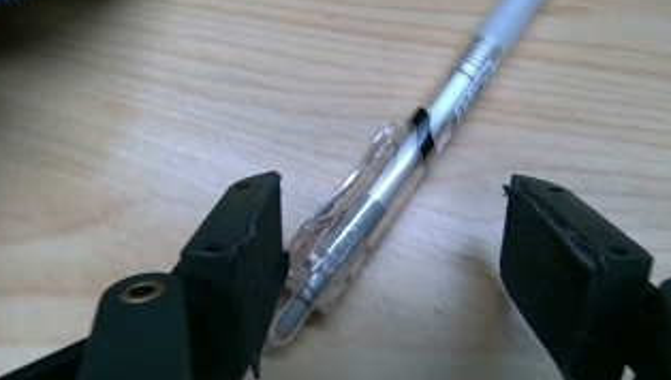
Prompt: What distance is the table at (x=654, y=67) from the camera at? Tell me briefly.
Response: Depth: 13.7 centimetres.

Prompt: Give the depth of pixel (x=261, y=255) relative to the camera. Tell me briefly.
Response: It's 7.9 centimetres away.

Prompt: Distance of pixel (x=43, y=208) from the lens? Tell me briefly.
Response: Close to 12.1 centimetres.

